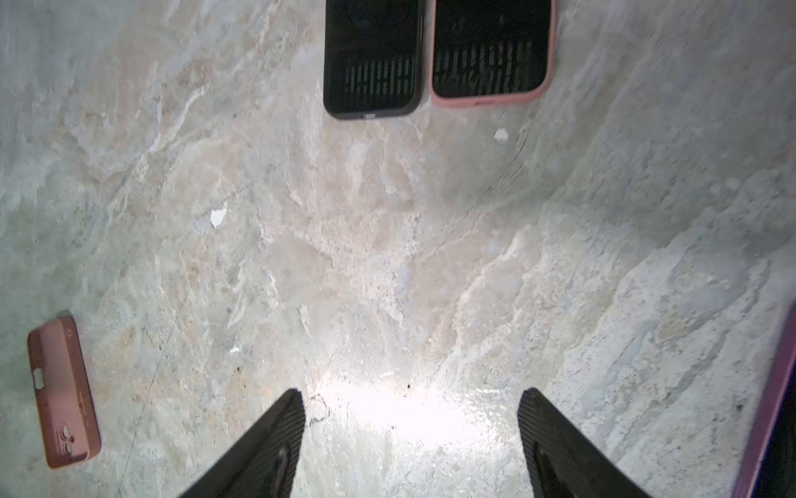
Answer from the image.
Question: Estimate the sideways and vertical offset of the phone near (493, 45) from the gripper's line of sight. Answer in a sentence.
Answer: Jog 5.5 centimeters to the right and 11.2 centimeters up.

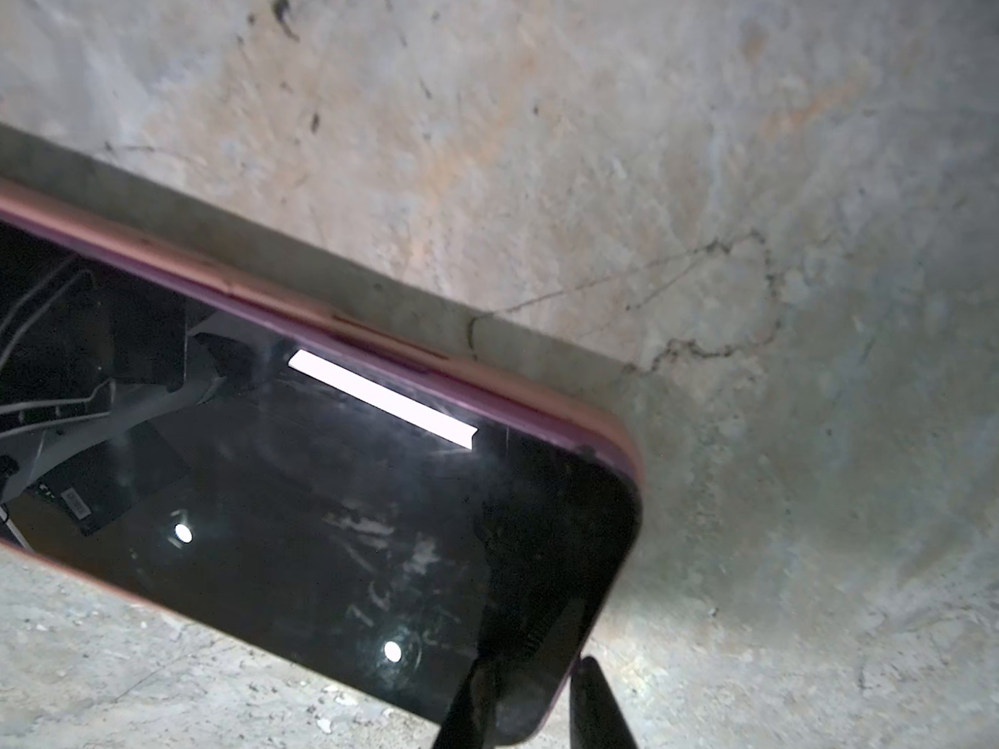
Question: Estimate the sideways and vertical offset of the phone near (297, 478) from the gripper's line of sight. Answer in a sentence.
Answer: Jog 4.1 centimeters to the left and 3.8 centimeters up.

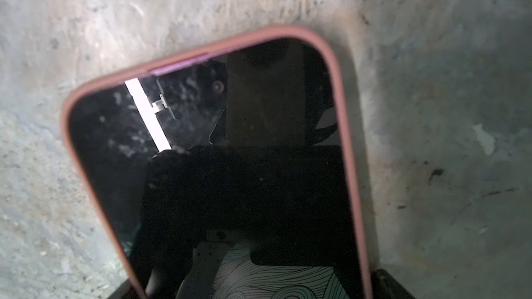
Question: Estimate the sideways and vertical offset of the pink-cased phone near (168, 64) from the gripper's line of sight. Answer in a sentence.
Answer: Jog 2.3 centimeters to the left and 7.3 centimeters up.

